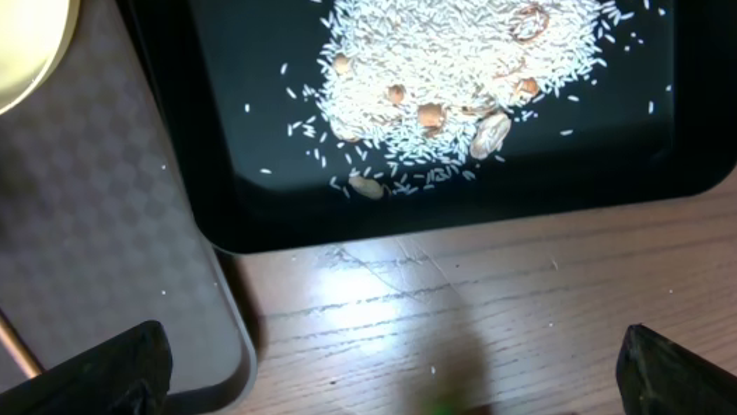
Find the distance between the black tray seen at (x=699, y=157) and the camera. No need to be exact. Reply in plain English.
The black tray seen at (x=699, y=157) lies at roughly 223 mm from the camera.
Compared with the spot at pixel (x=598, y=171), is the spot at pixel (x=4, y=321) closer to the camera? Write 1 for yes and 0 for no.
0
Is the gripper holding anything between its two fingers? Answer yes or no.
No
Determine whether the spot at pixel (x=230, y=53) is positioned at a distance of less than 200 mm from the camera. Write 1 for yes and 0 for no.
0
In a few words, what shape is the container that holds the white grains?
Rectangular with rounded corners
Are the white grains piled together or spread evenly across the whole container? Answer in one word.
Piled
